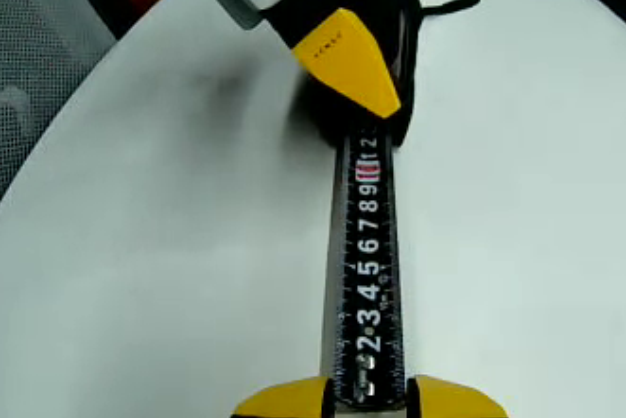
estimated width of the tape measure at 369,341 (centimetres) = 2
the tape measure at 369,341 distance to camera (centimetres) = 12
